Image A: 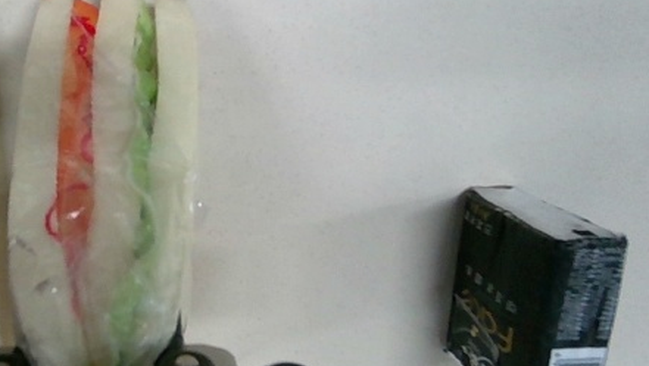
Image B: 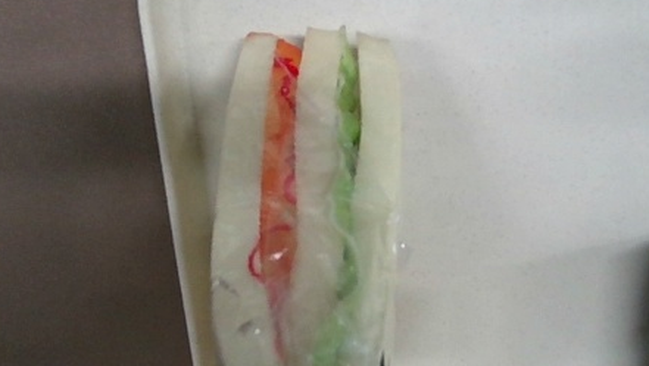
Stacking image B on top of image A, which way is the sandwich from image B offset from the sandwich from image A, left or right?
Right.
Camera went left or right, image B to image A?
Right.
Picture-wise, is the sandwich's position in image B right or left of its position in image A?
Right.
